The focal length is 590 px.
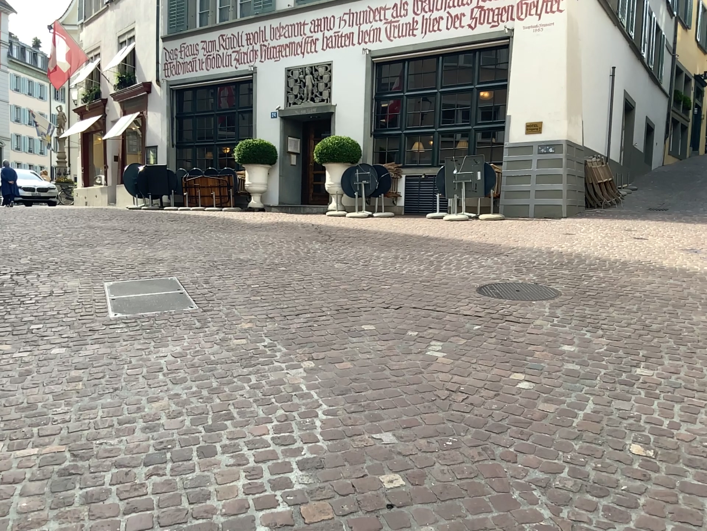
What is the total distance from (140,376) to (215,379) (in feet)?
1.42

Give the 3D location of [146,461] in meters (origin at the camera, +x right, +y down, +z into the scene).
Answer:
(-0.83, 0.81, 2.43)

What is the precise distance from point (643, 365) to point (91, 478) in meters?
3.00

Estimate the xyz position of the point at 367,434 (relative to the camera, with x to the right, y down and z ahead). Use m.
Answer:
(0.09, 0.77, 2.69)

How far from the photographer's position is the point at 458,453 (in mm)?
2521

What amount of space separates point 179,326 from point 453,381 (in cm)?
213

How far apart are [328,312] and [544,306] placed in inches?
69.3

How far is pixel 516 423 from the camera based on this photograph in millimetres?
2795

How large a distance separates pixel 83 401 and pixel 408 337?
2.09 m

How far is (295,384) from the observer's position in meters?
3.24

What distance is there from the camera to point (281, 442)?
260 cm

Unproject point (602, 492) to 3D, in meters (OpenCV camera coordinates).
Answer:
(0.96, 0.85, 2.22)

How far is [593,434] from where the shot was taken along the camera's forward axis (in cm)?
267

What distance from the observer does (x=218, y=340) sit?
13.2 ft

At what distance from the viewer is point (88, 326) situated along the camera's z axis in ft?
14.2

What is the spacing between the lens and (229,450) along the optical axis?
2523 millimetres

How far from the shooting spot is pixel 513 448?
2.56m
